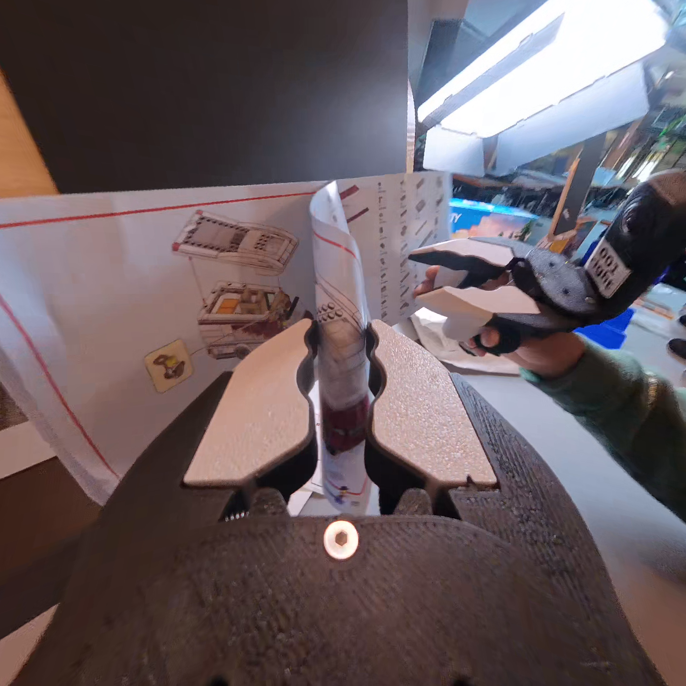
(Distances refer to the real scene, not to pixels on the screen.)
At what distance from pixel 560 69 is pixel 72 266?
63.8 cm

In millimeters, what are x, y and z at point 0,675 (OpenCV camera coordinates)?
(-225, 219, 189)

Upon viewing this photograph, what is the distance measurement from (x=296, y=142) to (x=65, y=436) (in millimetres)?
192

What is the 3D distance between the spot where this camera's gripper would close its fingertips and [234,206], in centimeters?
8.7

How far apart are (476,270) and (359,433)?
187mm

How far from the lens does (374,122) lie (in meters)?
0.240

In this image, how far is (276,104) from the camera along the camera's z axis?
0.165 m

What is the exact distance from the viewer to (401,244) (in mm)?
272

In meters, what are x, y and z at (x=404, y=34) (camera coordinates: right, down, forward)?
(0.053, -0.267, 0.249)

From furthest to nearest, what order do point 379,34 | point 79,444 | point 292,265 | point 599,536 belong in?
point 599,536 → point 379,34 → point 292,265 → point 79,444

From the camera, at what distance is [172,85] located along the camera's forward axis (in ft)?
0.409

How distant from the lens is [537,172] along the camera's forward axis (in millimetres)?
4159

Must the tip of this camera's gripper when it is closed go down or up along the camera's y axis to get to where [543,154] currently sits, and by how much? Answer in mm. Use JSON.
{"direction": "up", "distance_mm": 342}

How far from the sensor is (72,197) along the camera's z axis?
0.098 m

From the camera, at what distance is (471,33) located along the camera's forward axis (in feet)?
13.239

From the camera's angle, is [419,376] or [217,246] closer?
[419,376]

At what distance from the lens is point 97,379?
4.52 inches

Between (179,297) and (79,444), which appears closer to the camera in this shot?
(79,444)

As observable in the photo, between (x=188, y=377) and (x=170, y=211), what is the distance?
81 mm

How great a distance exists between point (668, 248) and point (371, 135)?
0.224 m

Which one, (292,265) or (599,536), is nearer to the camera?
(292,265)

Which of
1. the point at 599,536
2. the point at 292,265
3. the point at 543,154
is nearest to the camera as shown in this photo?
the point at 292,265

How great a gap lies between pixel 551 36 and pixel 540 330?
34.1 cm

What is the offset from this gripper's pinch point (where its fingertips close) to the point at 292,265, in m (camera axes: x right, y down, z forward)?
(-0.034, -0.044, 0.054)

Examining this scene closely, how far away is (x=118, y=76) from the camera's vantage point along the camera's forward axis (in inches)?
4.37

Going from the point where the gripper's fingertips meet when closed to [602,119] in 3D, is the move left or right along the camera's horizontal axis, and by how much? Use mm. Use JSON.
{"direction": "right", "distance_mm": 415}

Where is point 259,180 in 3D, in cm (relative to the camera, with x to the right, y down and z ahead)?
(-4.8, -9.4, 16.7)
